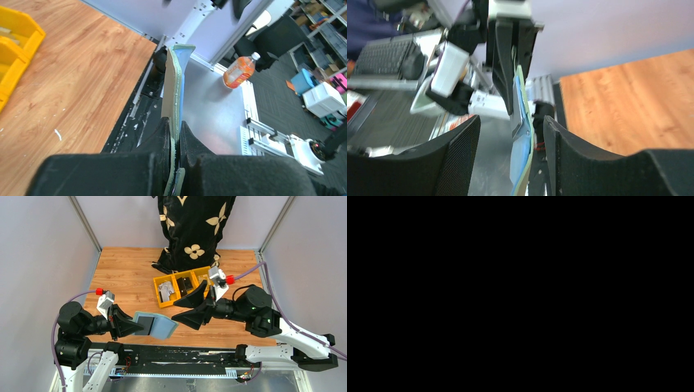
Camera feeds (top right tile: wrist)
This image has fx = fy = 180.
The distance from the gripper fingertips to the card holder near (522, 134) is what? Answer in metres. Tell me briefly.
Measured at the fingertips, my distance to the card holder near (522, 134) is 0.051 metres.
